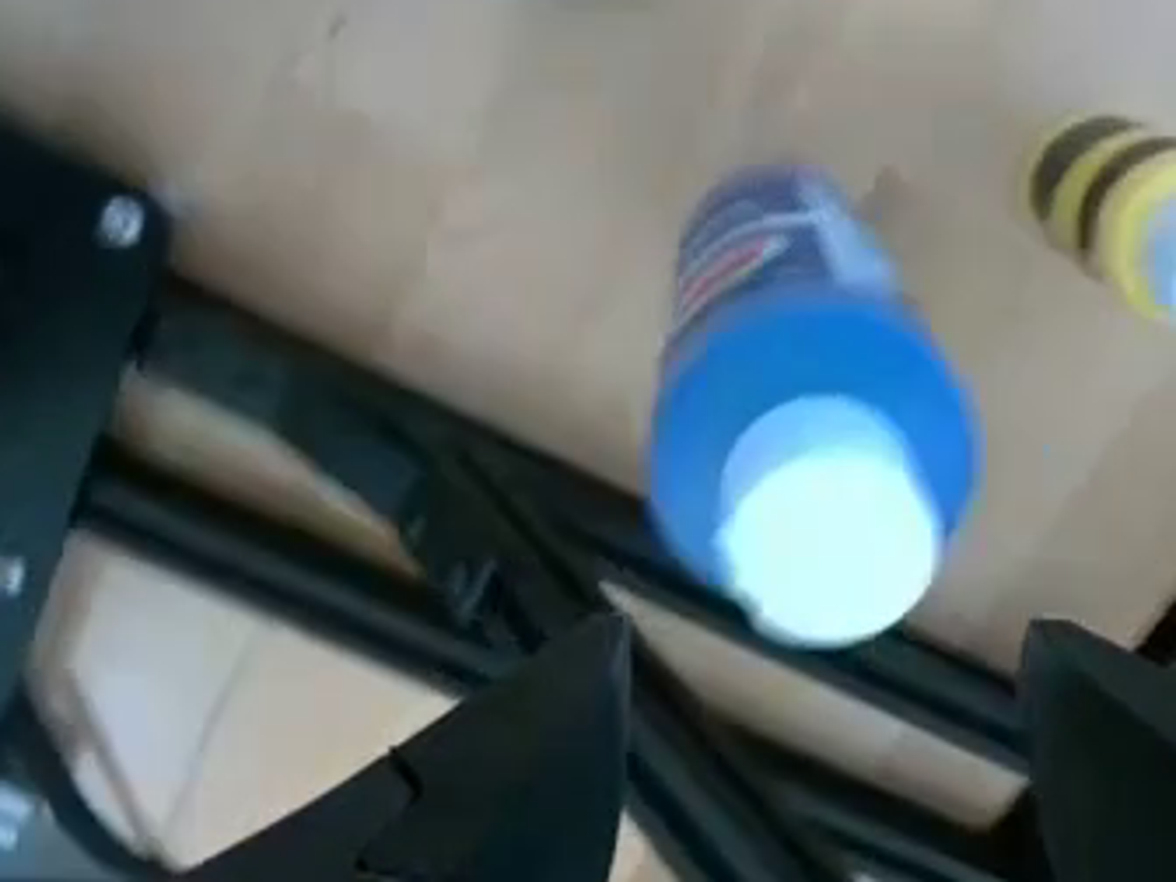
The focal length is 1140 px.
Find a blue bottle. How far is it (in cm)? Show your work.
Position in the image: (813, 418)
Opposite edges: (662, 384), (973, 434)
Size in the image = sqrt((973 - 662)^2 + (434 - 384)^2) = 315 px
Actual size ≈ 4.7 cm
Depth = focal length * actual size / size in the image = 1140 * 4.7 / 315 = 17.0 cm
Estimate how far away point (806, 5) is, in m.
0.27
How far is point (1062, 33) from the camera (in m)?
0.27
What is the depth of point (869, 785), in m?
0.36
